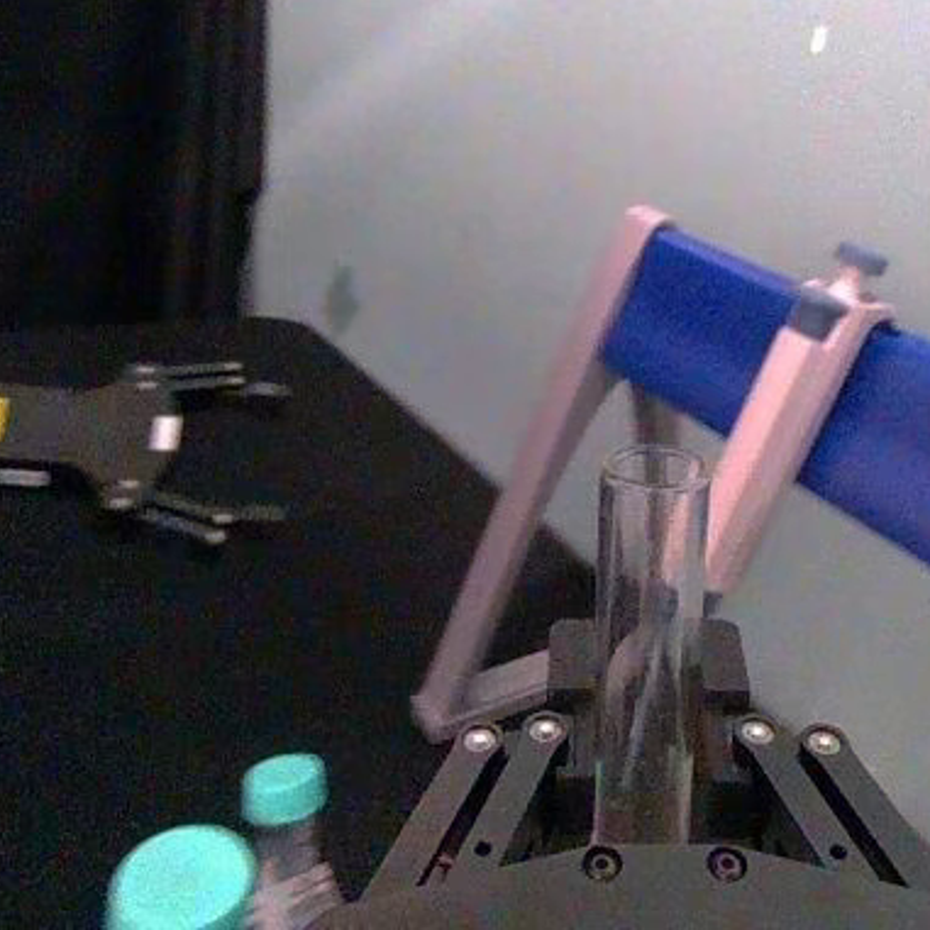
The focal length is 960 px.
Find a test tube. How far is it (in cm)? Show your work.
Location: (635, 594)
Opposite edges: (596, 642), (696, 647)
Span in the image = sqrt((696 - 596)^2 + (647 - 642)^2) = 100 px
True span: about 1.5 cm
Depth = focal length * true span / span in the image = 960 * 1.5 / 100 = 14.4 cm
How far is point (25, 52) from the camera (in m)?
0.891
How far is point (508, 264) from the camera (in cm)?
71.5
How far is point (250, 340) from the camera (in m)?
0.914
